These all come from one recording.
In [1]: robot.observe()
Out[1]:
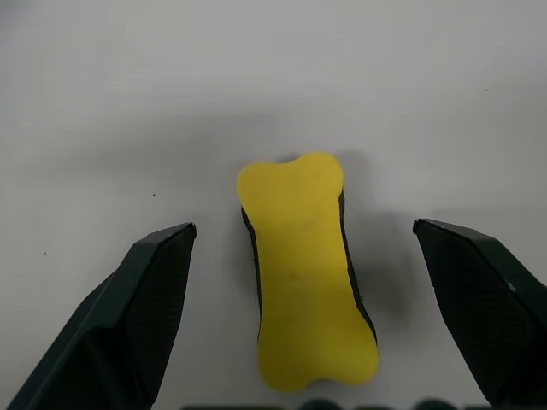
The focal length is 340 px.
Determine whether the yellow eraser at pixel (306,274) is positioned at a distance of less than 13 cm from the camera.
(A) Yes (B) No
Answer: (A) Yes
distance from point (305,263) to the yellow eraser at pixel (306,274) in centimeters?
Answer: 0.3 cm.
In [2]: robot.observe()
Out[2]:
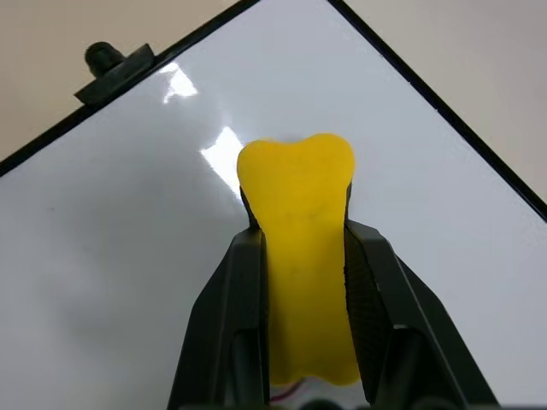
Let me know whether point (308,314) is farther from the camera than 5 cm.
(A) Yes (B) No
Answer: (A) Yes
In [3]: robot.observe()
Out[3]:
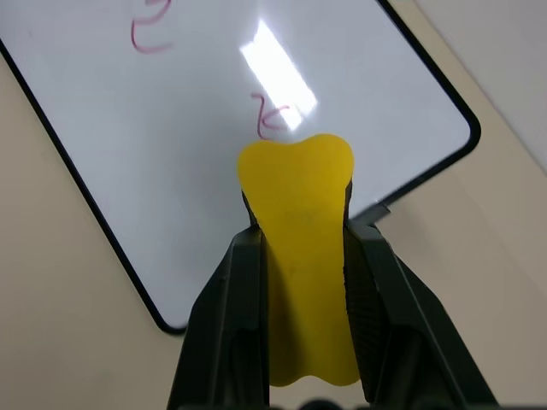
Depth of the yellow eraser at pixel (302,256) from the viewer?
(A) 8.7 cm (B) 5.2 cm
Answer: (A) 8.7 cm
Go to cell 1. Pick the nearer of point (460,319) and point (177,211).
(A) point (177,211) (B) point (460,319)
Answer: (B) point (460,319)
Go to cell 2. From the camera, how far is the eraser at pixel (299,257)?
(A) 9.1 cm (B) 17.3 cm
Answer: (A) 9.1 cm
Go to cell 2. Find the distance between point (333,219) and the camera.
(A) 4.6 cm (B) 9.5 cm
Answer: (B) 9.5 cm
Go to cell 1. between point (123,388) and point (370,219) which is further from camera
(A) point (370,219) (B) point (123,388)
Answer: (A) point (370,219)
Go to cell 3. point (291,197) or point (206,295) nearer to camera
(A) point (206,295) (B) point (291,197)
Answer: (A) point (206,295)
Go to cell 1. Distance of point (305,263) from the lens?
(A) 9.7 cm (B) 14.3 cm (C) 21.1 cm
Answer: (A) 9.7 cm
